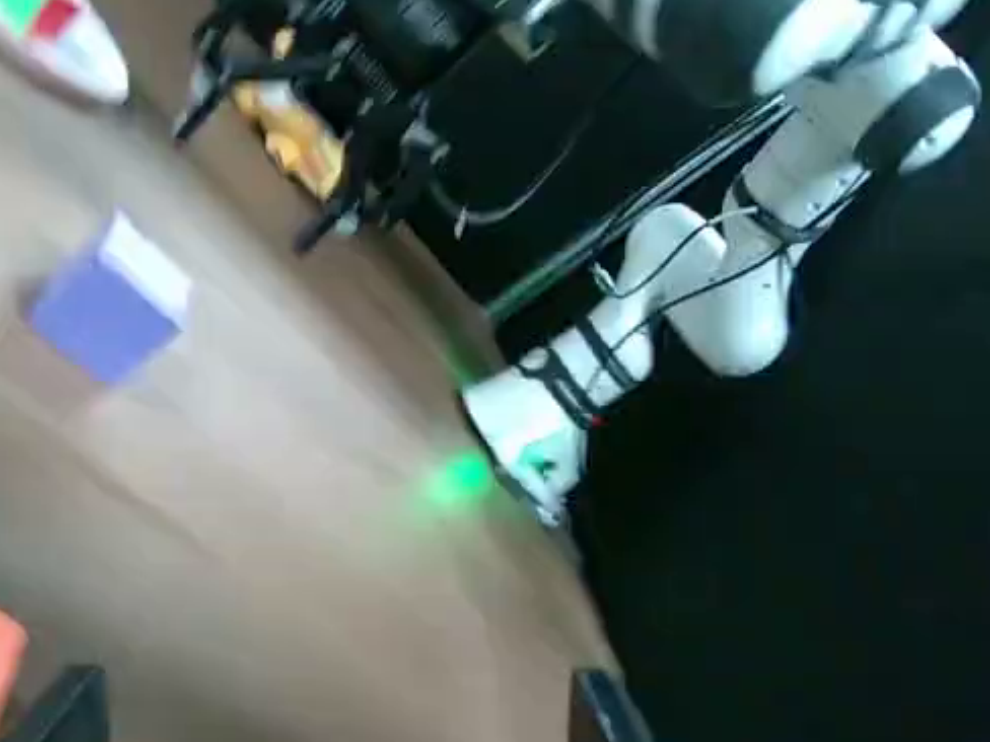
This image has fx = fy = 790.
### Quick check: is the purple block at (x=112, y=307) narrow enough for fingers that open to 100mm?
Yes

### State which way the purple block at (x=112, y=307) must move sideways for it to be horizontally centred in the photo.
Right

